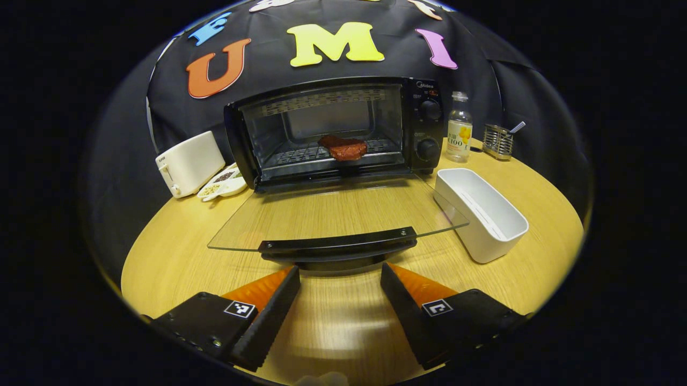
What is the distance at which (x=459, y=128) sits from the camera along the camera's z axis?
26.7 centimetres

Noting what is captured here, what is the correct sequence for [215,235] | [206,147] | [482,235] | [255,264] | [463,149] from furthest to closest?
[206,147] > [463,149] > [215,235] > [255,264] > [482,235]

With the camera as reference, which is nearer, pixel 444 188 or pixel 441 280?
pixel 441 280

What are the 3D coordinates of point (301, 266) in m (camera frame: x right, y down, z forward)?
(-0.036, 0.071, 0.139)

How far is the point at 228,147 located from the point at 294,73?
36.6 centimetres

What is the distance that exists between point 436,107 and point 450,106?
0.526 metres

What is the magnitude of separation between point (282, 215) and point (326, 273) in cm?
12.5

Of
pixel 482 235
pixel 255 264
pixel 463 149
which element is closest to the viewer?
pixel 482 235

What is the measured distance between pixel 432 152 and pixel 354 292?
239 mm

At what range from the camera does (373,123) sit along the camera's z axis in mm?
402

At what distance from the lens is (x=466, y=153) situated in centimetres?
29.6

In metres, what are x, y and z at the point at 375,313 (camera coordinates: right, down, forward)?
(0.028, 0.109, 0.106)

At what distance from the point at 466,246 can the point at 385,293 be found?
103mm

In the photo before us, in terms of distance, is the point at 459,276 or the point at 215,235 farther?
the point at 215,235

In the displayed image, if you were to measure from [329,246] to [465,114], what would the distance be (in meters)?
0.382

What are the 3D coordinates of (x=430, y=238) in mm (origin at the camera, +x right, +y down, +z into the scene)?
(98, 53, 167)

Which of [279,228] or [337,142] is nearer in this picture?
[279,228]

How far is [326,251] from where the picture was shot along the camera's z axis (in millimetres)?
130

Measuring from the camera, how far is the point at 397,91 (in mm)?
193

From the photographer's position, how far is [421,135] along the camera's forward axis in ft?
0.721

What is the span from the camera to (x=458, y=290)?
0.104m

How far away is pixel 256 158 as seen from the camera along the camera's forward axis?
0.256 m

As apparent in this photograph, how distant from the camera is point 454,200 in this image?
0.530 ft
